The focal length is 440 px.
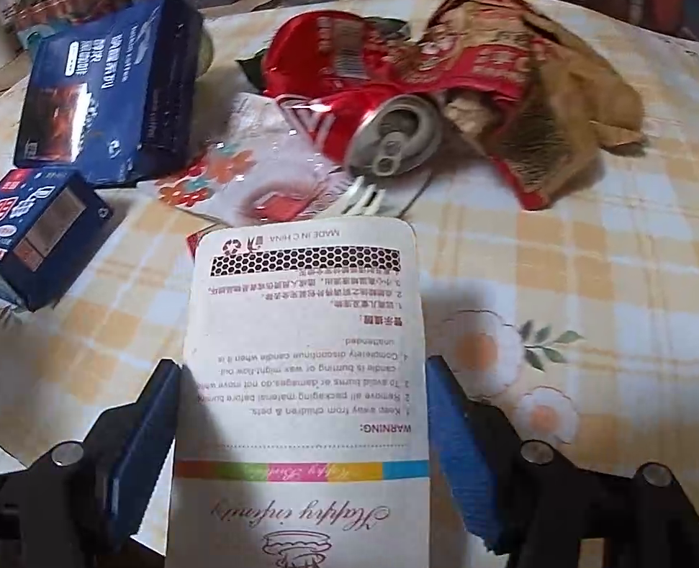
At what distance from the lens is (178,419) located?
108 millimetres

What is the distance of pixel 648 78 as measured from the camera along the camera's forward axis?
0.303 meters

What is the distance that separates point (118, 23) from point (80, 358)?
0.261m

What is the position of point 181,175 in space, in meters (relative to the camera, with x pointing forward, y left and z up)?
(0.260, 0.105, 0.068)

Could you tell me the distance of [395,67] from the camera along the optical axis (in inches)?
7.71

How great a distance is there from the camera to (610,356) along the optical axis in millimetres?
158

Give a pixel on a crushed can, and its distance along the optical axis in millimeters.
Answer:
(394, 140), 207 millimeters

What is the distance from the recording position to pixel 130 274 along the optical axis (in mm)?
213

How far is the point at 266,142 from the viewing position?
0.262 m

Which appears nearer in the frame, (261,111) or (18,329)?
(18,329)

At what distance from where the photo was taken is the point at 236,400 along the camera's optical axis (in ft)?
0.360

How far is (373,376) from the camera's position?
4.45 inches

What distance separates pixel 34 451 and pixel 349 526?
5.89 inches

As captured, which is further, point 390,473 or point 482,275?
point 482,275

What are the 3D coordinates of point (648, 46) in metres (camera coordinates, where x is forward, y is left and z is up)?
(0.357, -0.344, 0.252)

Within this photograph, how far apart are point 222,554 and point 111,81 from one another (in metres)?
0.317

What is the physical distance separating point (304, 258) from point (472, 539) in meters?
0.106
